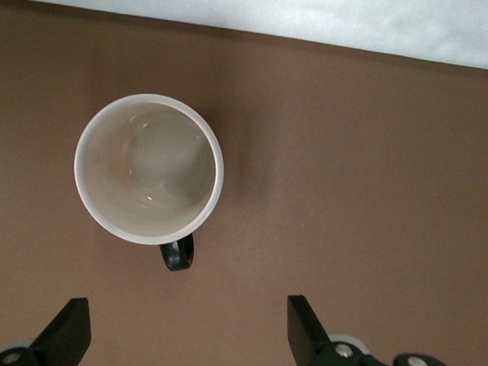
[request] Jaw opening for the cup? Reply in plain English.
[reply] Something like 9.6 centimeters.
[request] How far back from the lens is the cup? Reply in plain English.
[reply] I'd say 29.5 centimeters.
